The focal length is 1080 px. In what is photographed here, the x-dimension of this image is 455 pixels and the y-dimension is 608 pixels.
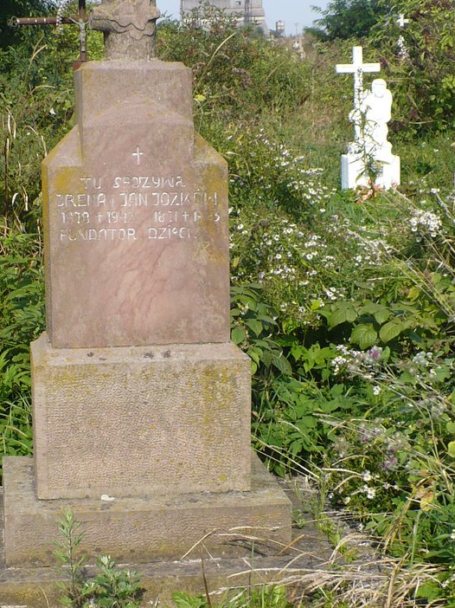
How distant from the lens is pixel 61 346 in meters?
3.71

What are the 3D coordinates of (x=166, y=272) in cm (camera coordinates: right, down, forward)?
(-21, -11, 375)

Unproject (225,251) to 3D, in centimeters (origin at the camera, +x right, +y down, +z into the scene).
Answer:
(-1, -18, 380)

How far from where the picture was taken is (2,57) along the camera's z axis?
14821 millimetres

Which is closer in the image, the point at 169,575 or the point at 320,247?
the point at 169,575

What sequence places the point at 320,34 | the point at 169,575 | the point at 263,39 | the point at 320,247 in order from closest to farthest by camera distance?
1. the point at 169,575
2. the point at 320,247
3. the point at 263,39
4. the point at 320,34

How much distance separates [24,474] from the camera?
3.97 meters

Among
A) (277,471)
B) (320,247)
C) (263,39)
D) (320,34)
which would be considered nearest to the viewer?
(277,471)

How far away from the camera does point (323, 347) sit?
5236mm

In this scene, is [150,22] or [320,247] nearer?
[150,22]

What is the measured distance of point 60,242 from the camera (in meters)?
3.68

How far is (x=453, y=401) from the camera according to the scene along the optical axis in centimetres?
407

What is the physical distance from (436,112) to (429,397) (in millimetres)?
10254

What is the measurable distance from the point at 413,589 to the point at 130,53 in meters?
2.05

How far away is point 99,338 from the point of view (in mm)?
3732

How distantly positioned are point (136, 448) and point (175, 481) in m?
0.18

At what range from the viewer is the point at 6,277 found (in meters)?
5.52

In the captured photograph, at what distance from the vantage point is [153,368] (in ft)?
11.9

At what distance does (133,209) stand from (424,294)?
192 centimetres

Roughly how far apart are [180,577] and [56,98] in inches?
192

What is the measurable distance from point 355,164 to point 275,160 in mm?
3403

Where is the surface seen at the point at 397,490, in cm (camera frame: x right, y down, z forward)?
(65, 71, 413)
